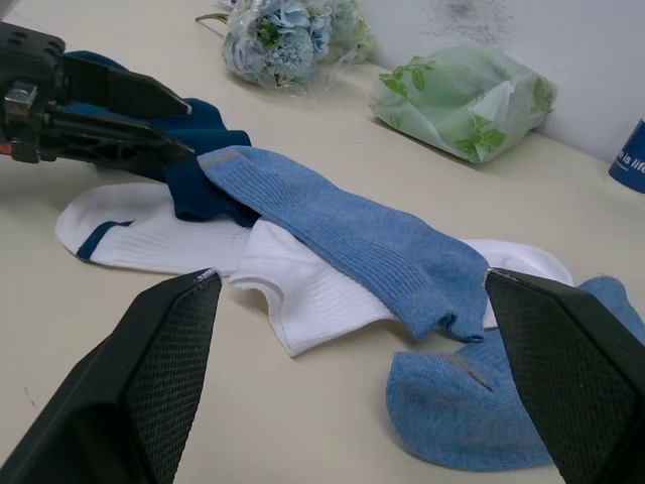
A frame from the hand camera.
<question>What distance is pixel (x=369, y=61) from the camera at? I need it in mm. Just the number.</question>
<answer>665</answer>
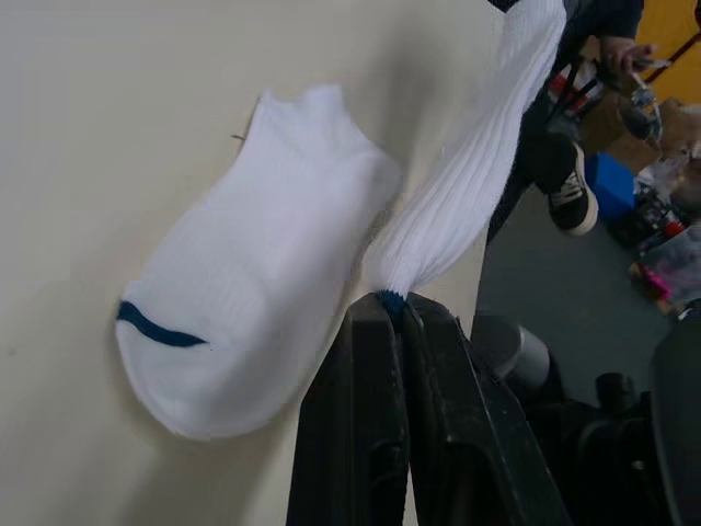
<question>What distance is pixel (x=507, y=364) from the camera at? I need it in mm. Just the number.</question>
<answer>392</answer>
